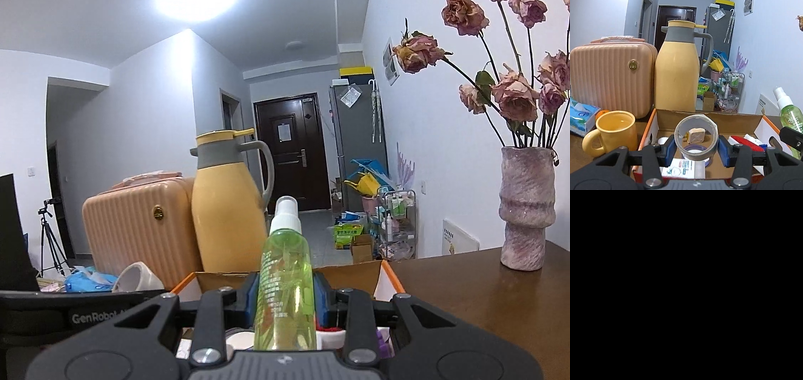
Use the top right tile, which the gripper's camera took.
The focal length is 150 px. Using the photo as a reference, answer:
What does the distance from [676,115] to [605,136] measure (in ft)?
0.657

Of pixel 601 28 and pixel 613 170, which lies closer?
pixel 613 170

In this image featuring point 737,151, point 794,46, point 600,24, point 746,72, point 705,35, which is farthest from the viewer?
point 600,24

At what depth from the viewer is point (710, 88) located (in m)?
2.714

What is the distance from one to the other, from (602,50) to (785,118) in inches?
17.92

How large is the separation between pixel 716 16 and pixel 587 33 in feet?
8.327

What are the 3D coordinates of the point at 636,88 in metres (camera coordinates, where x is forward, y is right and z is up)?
(0.413, -0.143, 0.020)

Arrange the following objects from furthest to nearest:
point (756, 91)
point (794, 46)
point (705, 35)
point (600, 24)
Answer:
point (600, 24), point (756, 91), point (794, 46), point (705, 35)

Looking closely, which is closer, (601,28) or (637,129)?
(637,129)

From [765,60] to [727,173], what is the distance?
4.716 ft

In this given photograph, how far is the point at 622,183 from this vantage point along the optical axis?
0.054m

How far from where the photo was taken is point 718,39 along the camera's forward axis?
2.763m

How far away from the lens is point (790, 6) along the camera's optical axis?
34.71 inches

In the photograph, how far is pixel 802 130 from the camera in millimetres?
130

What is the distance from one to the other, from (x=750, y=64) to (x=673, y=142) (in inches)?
75.68

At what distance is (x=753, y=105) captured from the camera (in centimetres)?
161.2

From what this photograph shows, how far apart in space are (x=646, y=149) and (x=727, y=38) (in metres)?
3.008

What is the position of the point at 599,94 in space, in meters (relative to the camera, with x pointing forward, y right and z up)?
(0.417, -0.275, 0.003)

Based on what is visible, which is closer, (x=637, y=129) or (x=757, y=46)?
(x=637, y=129)

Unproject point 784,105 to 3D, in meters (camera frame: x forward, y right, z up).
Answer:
(0.166, 0.128, -0.013)

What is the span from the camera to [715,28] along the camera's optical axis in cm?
269.5

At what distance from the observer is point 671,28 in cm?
39.2

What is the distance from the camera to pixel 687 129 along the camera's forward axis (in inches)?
5.99
